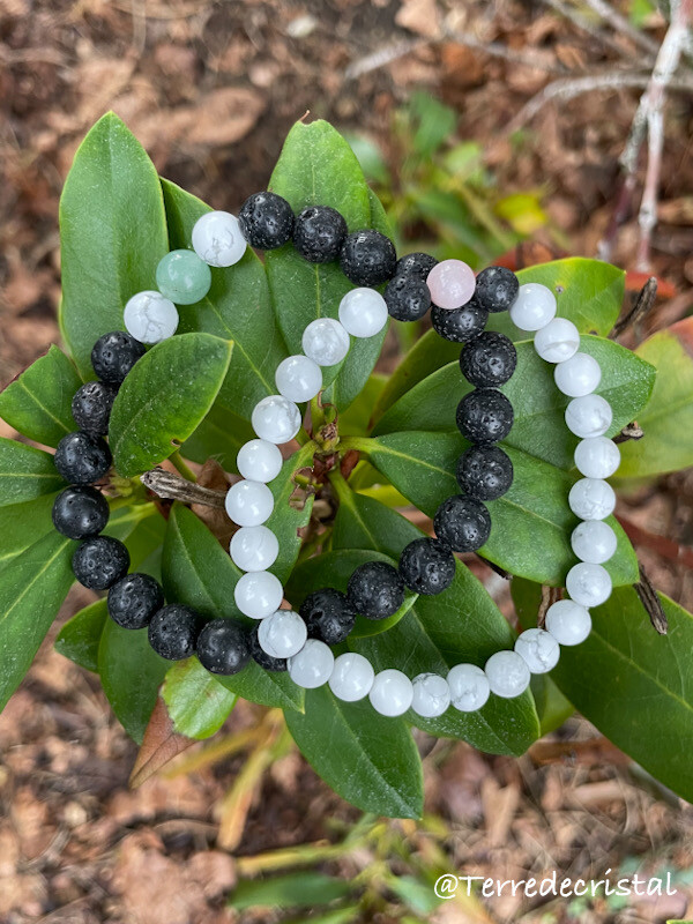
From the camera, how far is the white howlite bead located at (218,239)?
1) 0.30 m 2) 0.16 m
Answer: 2
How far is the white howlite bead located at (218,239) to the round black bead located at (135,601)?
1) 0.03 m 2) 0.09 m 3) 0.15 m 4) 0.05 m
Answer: 4
